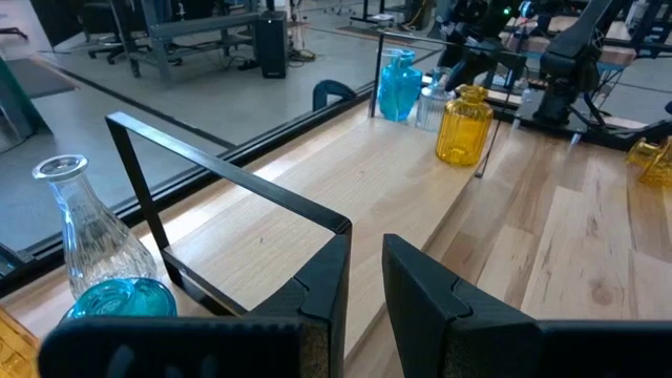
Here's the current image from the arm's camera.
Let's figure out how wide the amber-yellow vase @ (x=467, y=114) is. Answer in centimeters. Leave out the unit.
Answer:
6.0
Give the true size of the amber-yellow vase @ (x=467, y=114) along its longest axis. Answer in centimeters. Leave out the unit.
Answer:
10.2
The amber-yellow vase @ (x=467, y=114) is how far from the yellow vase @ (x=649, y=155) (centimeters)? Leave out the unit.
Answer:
32.8
